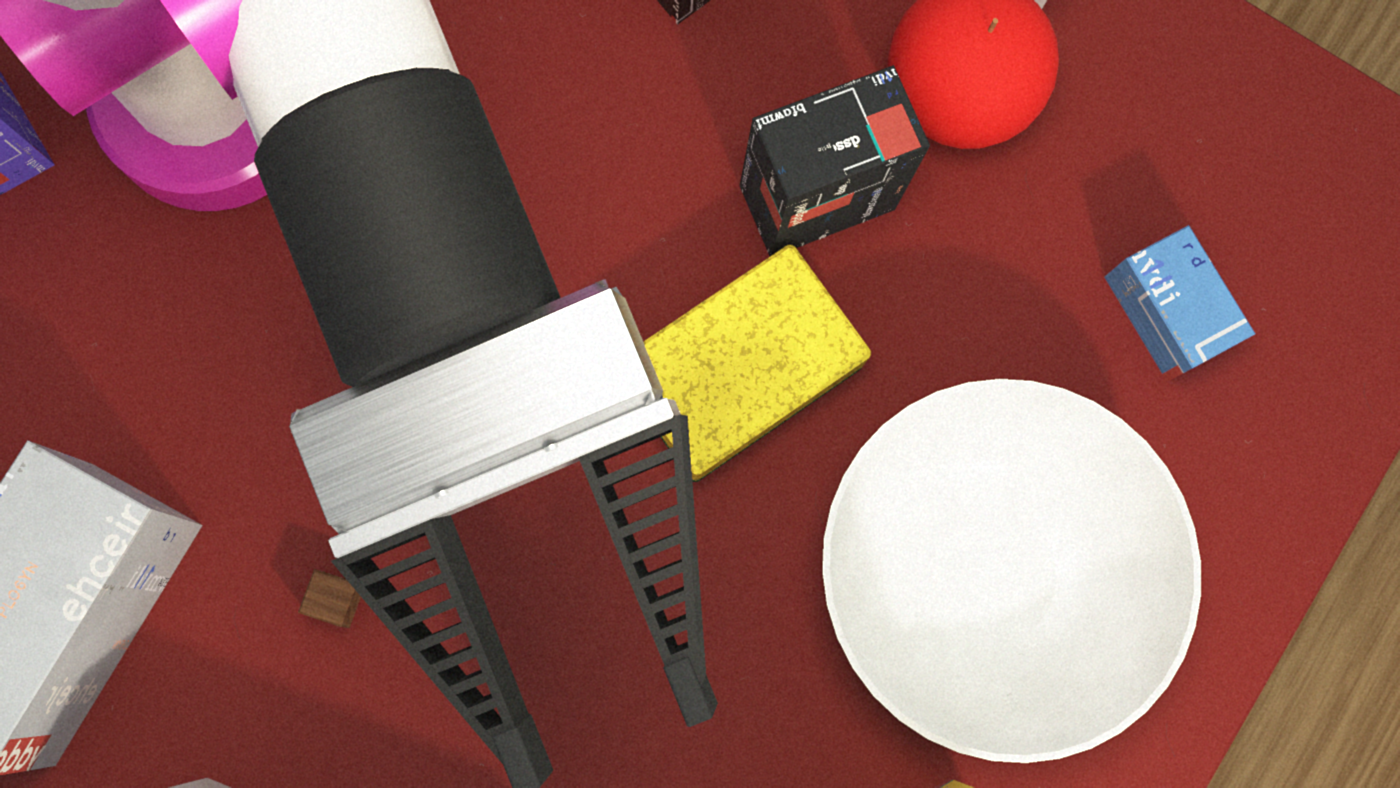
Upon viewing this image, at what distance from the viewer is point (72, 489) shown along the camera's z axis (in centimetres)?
61.9

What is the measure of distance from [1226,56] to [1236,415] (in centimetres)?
19.0

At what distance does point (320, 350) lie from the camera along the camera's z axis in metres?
0.711

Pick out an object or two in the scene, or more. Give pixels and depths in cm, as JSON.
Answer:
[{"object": "box", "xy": [831, 160], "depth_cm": 63.9}, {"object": "cube", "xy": [330, 599], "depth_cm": 66.8}]

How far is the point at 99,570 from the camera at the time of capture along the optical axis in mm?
614

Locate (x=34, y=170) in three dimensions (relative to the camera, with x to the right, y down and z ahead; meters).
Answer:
(-0.329, -0.110, 0.716)

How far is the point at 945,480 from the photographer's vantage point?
70.3cm

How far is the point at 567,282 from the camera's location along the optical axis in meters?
0.722

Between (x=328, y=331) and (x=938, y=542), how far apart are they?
0.378 m

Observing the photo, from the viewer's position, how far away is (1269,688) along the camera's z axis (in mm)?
1389

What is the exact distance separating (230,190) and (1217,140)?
49.7 centimetres

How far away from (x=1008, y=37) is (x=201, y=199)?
0.392 m

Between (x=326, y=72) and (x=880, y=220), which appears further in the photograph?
(x=880, y=220)

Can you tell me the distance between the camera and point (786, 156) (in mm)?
639

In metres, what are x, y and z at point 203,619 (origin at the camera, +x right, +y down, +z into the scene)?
(-0.235, 0.107, 0.685)

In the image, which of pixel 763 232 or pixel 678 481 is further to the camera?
pixel 763 232

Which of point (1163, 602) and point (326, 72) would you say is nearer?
point (326, 72)

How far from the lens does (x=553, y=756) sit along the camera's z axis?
0.679 metres
